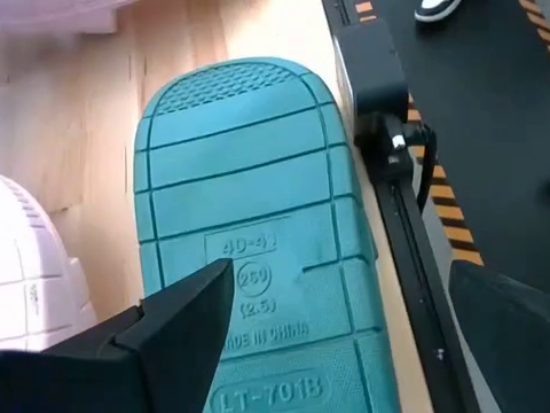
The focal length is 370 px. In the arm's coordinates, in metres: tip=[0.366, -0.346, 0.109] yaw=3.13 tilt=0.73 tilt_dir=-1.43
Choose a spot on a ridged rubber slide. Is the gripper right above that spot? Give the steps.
Ridged rubber slide: at (249, 196)
Spot straight below the gripper: (346, 287)
Gap right in the image ≈ -0.038 m
Gap up in the image ≈ 0.037 m
Image right, in the arm's axes = (cos(yaw), sin(yaw)) = (cos(3.13), sin(3.13)) = (-1.000, 0.012)
Image up, in the arm's axes = (-sin(yaw), cos(yaw)) = (-0.012, -1.000)
Move = gap right * image right + gap up * image up = -0.038 * (-1.000, 0.012) + 0.037 * (-0.012, -1.000) = (0.038, -0.037) m
Goal = tip + move = (0.366, -0.346) + (0.038, -0.037) = (0.404, -0.383) m
Distance to move = sqrt(0.038^2 + (-0.037)^2) = 0.053 m
Lined up (within 0.02 m)? 0.053 >= 0.02, so no
